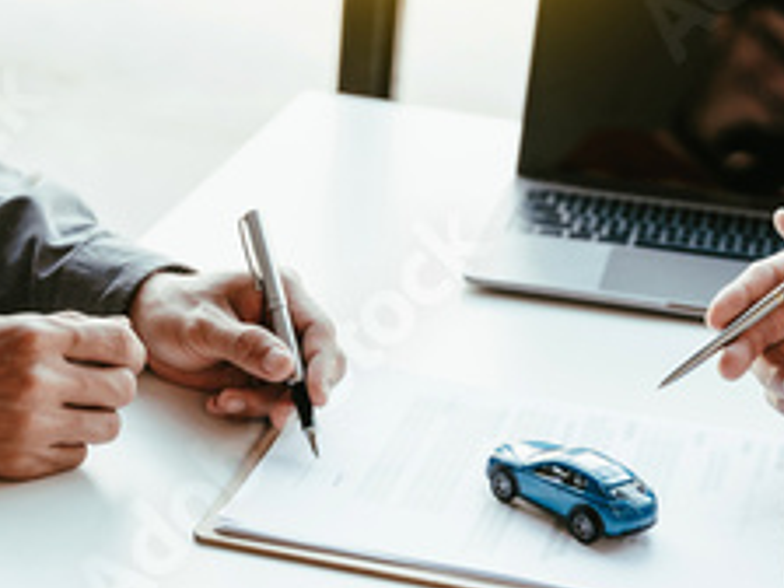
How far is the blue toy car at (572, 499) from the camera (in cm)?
114.6
